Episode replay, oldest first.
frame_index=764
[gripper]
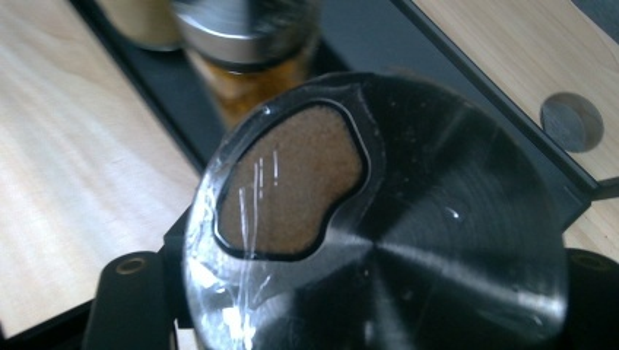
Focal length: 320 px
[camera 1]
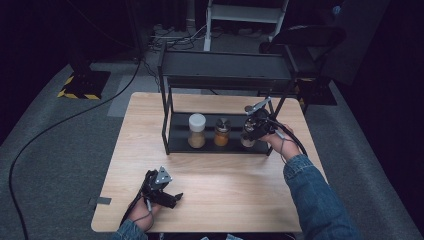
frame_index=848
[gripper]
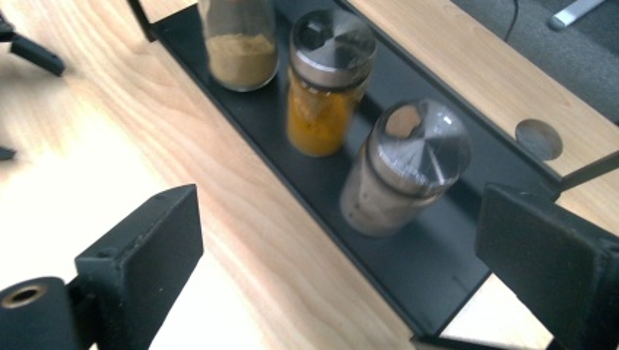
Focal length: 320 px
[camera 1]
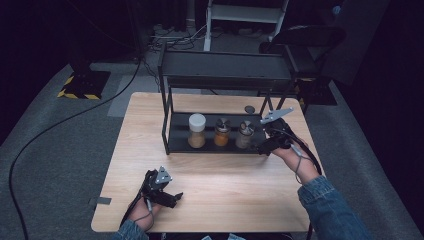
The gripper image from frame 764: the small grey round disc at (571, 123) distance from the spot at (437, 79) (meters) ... 0.116
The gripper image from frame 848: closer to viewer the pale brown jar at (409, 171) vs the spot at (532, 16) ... pale brown jar at (409, 171)
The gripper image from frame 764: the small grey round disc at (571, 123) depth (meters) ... 0.253
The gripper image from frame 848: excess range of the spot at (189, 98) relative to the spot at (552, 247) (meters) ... 0.238
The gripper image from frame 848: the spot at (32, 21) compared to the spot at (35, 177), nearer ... spot at (35, 177)
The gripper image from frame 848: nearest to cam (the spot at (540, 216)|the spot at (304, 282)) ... spot at (540, 216)
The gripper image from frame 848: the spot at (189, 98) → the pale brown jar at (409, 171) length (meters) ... 0.228
